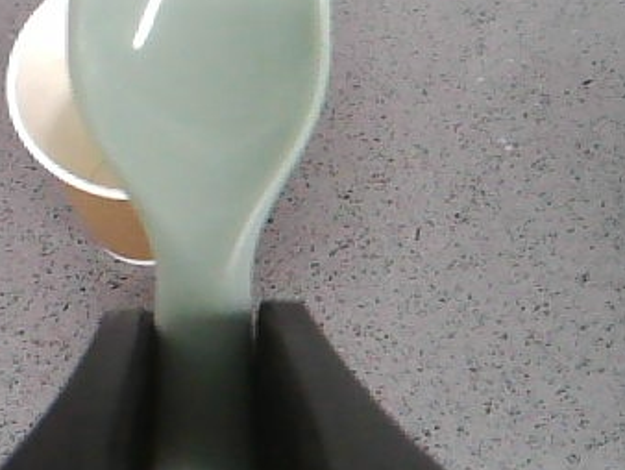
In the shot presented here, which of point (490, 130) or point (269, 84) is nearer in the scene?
point (269, 84)

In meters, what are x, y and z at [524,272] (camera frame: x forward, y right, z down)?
(0.434, 0.095, 0.016)

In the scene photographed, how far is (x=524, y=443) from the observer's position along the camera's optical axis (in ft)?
1.338

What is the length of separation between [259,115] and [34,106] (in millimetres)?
192

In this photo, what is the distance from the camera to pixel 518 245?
0.438m

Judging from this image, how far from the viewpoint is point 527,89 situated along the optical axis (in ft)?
1.532

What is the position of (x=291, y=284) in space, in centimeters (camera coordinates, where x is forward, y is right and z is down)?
(41.7, -1.0, 2.2)

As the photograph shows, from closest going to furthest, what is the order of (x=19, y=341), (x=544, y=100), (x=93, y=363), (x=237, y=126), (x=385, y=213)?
1. (x=93, y=363)
2. (x=237, y=126)
3. (x=19, y=341)
4. (x=385, y=213)
5. (x=544, y=100)

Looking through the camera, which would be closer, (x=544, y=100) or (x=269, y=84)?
(x=269, y=84)

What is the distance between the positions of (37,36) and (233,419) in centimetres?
22.5

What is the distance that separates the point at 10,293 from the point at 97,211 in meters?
0.109

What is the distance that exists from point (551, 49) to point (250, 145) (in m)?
0.374

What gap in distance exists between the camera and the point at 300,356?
0.103 m

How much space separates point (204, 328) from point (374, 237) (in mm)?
313

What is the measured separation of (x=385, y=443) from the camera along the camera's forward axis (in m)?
0.088

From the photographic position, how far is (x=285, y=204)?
1.410ft

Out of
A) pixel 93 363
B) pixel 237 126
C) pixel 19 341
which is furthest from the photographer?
pixel 19 341

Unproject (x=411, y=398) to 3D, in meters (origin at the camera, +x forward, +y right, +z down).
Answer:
(0.407, 0.041, 0.069)

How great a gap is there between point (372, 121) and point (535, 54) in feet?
0.306

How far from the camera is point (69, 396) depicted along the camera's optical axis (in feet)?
0.303

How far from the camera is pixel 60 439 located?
85 millimetres

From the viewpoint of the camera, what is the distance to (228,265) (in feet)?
0.413

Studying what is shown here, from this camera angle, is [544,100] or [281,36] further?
[544,100]
